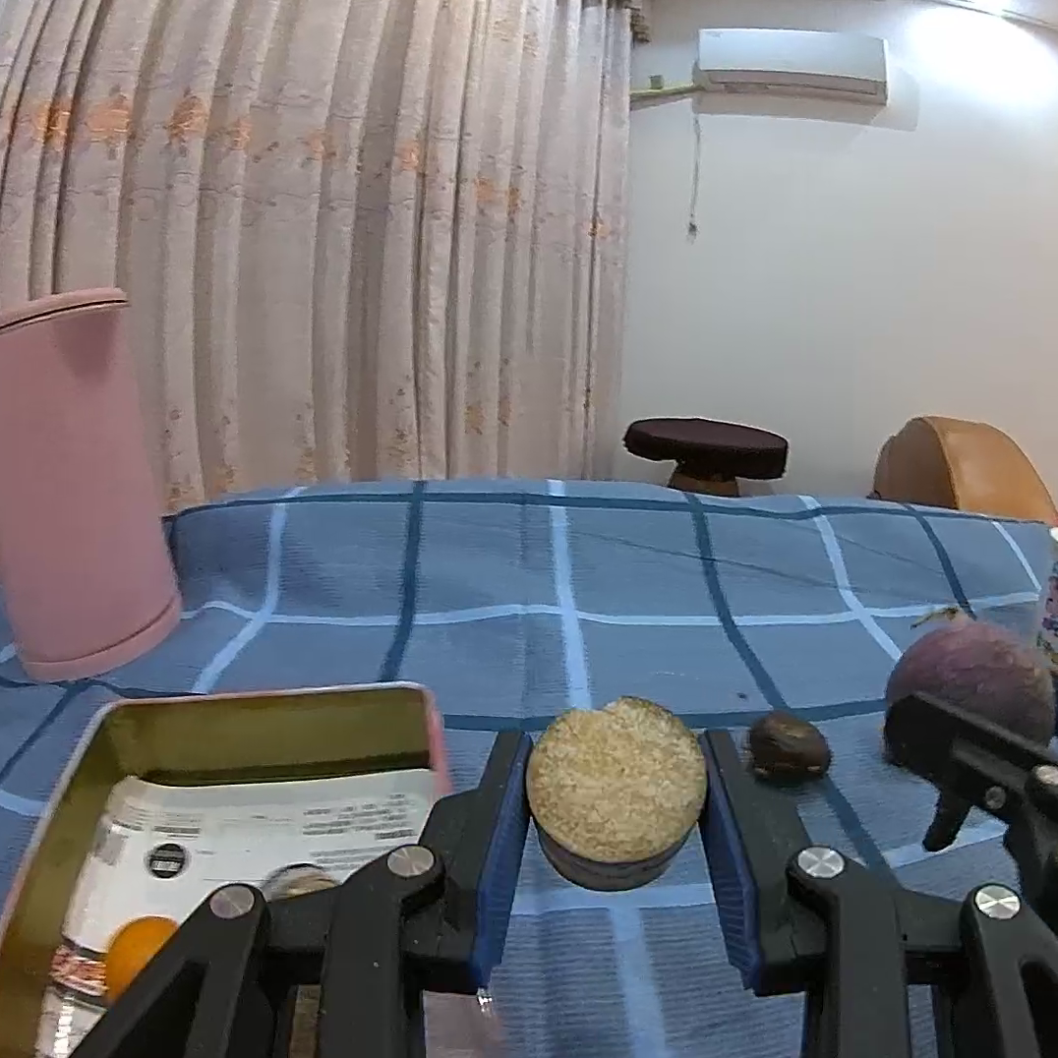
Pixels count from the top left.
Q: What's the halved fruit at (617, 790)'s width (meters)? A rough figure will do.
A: About 0.03 m across.
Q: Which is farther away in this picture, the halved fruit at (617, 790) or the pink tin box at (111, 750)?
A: The pink tin box.
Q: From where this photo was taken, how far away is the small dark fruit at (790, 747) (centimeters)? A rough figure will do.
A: Depth: 24 cm.
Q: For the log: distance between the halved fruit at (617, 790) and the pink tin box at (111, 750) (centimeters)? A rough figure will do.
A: Around 22 cm.
